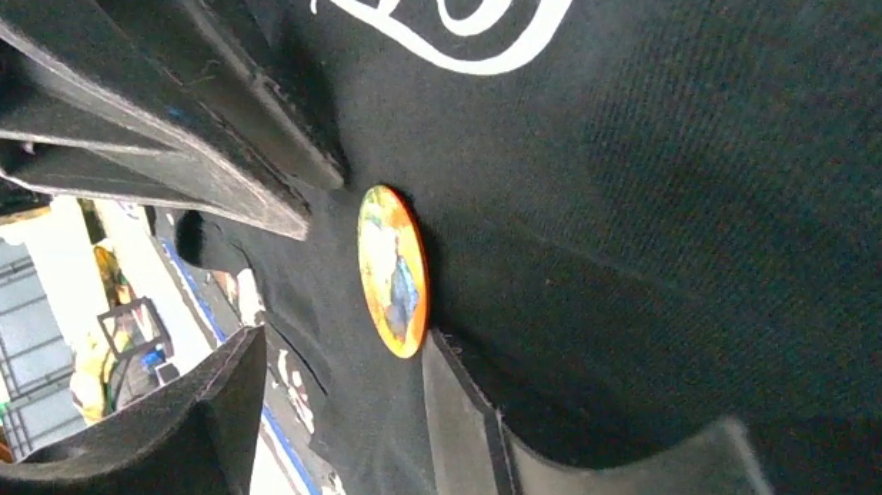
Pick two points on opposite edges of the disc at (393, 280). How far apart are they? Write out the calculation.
Actual span ≈ 4.4 cm
Edges: (380, 185), (405, 357)
Span in the image = √((405 − 380)² + (357 − 185)²) = 174 px
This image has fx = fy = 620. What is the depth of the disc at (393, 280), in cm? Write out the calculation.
Distance from the camera = focal length × actual span / span in the image = 620 × 4.4 / 174 = 15.7 cm
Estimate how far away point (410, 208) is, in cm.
14.1
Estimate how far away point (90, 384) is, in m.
1.17
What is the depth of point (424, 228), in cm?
14.0
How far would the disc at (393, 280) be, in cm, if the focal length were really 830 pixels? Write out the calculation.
Distance from the camera = focal length × actual span / span in the image = 830 × 4.4 / 174 = 21.0 cm
